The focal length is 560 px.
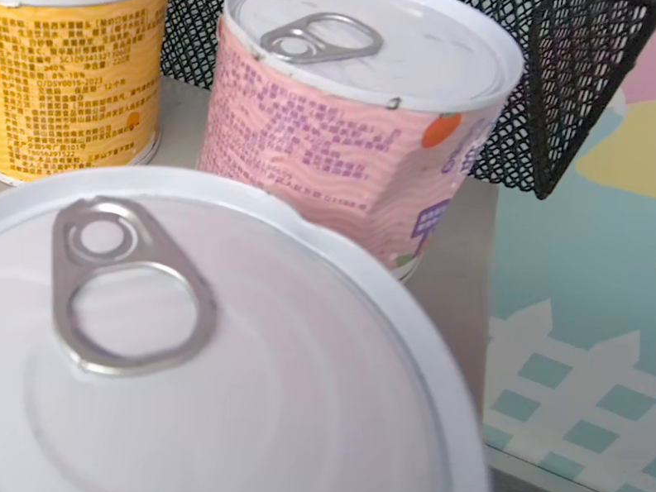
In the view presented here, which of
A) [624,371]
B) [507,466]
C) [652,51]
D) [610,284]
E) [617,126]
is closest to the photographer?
[652,51]

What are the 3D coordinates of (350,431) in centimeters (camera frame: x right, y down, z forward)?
(0.1, 1.9, 6.8)

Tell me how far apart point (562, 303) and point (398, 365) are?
1.552 feet

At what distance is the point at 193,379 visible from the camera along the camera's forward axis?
0.066m

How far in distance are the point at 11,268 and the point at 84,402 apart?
23mm

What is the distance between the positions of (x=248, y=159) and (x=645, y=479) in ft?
1.904

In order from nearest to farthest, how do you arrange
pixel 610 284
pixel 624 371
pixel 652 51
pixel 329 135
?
pixel 329 135, pixel 652 51, pixel 610 284, pixel 624 371

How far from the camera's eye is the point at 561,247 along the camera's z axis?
1.617 ft

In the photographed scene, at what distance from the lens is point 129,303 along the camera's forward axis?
0.071 m

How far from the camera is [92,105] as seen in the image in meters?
0.153

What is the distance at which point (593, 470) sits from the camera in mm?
624

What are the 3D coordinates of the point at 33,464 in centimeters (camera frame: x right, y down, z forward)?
(-3.0, 2.2, 5.3)

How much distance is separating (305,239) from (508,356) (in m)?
0.506

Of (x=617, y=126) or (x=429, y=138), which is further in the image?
(x=617, y=126)

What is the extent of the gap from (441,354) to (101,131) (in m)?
0.124

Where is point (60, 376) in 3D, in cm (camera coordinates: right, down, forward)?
(-3.1, 1.5, 6.1)

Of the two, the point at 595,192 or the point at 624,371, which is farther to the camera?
the point at 624,371

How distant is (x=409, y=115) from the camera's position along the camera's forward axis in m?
0.132

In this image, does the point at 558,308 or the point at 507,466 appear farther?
the point at 507,466

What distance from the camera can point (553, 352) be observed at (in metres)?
0.553

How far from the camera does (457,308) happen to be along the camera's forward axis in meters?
0.183

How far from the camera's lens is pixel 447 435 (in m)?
0.071

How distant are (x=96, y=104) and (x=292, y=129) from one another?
64mm
